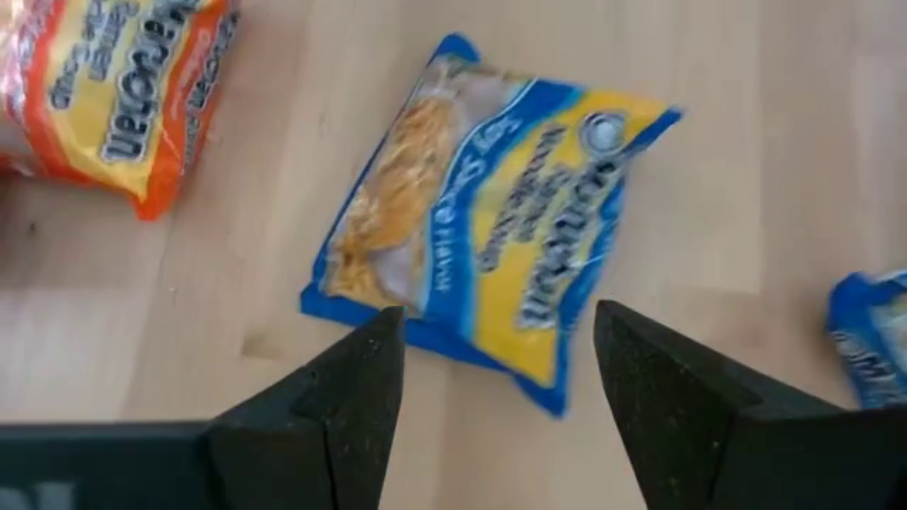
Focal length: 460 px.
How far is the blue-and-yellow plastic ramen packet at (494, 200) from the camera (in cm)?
19.1
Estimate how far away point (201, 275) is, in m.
0.210
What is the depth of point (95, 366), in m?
0.202
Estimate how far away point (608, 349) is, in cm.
9.7
